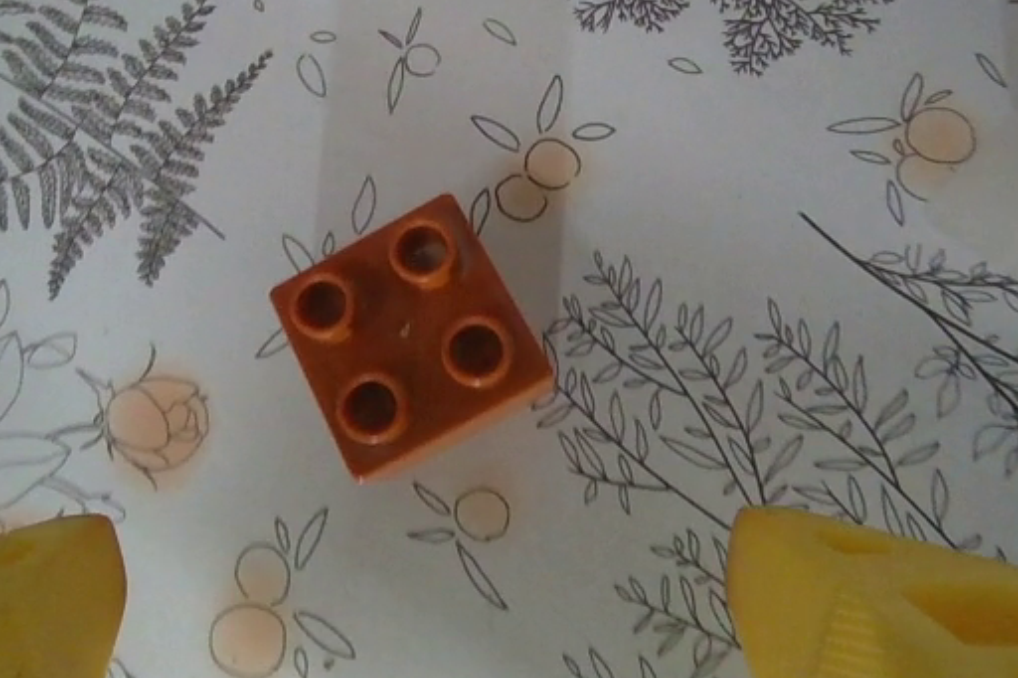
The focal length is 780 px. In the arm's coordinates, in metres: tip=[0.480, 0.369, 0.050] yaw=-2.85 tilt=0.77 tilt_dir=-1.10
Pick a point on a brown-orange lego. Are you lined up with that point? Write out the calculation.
Brown-orange lego: pixel (416, 348)
Going straight down, the gripper lands at: (456, 540)
Error right in the image ≈ -0.001 m
Error up in the image ≈ 0.027 m
Image right, in the arm's axes = (cos(yaw), sin(yaw)) = (cos(-2.85), sin(-2.85)) = (-0.958, -0.287)
Image up, in the arm's axes = (-sin(yaw), cos(yaw)) = (0.287, -0.958)
Move = error right · image right + error up · image up = -0.001 · (-0.958, -0.287) + 0.027 · (0.287, -0.958) = (0.009, -0.026) m
New position = tip + move = (0.480, 0.369) + (0.009, -0.026) = (0.489, 0.343) m
Length of the move = √(0.009² + (-0.026)²) = 0.028 m
Lined up (within 0.02 m)? 0.028 ≥ 0.02, so no
